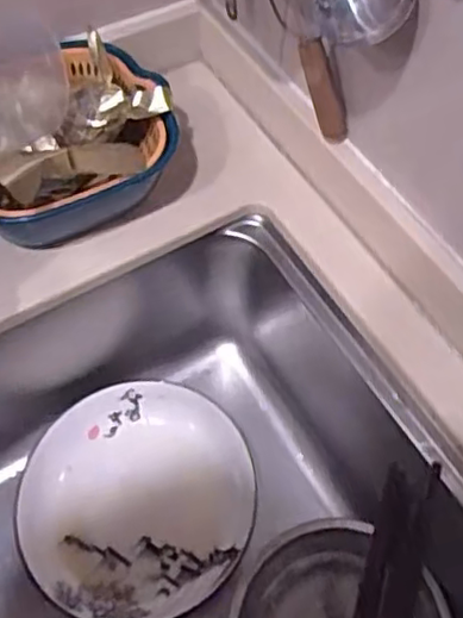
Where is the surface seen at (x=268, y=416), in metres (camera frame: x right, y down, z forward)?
(0.039, 0.106, 0.795)

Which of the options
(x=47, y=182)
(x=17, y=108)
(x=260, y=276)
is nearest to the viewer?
(x=47, y=182)

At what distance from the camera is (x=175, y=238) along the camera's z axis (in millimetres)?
630

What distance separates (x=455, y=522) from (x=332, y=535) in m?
0.106

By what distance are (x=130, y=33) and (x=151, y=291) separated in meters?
0.255

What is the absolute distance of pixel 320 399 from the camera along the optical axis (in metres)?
0.790

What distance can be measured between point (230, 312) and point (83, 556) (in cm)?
25.5

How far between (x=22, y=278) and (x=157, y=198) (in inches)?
5.17

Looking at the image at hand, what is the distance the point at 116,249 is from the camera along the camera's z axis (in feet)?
2.053

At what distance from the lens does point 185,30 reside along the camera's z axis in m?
0.693

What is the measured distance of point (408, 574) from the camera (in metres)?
0.372

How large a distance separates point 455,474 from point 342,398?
242mm

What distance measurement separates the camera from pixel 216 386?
78.5 cm

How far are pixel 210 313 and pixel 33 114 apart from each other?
0.913 ft

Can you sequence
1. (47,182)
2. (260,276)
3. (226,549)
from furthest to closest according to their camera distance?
(260,276)
(226,549)
(47,182)

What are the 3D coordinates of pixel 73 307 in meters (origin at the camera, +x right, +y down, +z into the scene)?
(-0.145, -0.005, 0.708)

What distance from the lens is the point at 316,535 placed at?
2.158ft

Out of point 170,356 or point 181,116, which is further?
point 170,356

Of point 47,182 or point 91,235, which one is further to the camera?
point 91,235

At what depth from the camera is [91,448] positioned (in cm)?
72.1

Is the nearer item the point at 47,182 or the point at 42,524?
the point at 47,182

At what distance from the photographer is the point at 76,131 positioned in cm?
57.6

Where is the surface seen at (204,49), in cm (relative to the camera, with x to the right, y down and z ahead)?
(-2.8, -25.9, 71.3)
